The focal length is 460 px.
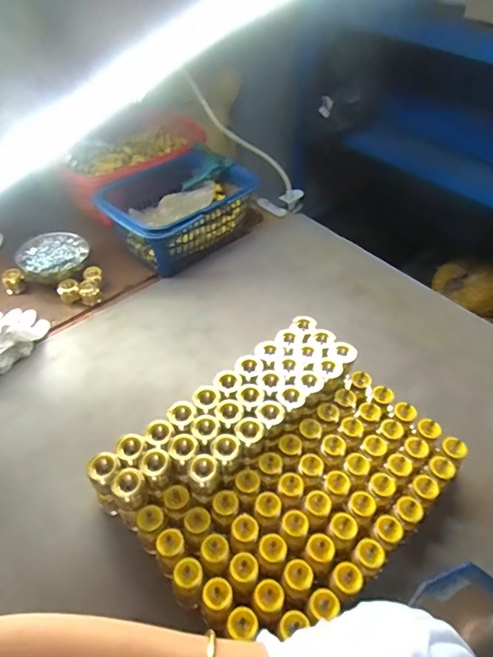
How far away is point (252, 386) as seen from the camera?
0.532 metres

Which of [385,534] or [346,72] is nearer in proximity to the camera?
[385,534]

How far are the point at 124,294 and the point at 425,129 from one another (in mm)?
958

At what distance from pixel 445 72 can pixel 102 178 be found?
876mm

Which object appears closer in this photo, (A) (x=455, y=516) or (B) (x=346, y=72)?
(A) (x=455, y=516)

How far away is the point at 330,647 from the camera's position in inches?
12.29

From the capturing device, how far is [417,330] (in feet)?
2.365

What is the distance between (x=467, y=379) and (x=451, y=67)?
84.4 centimetres

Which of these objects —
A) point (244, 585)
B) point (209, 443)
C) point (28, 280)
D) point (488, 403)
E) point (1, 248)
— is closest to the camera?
point (244, 585)

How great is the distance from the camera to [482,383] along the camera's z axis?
2.158ft

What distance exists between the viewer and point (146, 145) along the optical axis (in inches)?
36.10

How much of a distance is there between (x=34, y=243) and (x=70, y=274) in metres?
0.085

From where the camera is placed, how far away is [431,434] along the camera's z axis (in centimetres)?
52.6

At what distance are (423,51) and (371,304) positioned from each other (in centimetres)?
74.6

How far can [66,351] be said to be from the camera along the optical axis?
64.8 centimetres

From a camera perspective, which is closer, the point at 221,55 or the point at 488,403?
the point at 488,403

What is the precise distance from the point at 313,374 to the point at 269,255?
32.3 cm

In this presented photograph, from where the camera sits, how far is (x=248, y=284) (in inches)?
29.75

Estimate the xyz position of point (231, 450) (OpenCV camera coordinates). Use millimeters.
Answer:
(-16, 126, 481)

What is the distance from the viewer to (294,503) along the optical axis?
0.482 meters

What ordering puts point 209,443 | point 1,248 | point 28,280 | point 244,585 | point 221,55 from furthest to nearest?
point 221,55
point 1,248
point 28,280
point 209,443
point 244,585

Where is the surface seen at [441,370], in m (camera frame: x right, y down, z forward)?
(0.282, 0.062, 0.671)

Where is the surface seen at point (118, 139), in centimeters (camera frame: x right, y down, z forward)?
(-23.2, -34.4, 84.1)
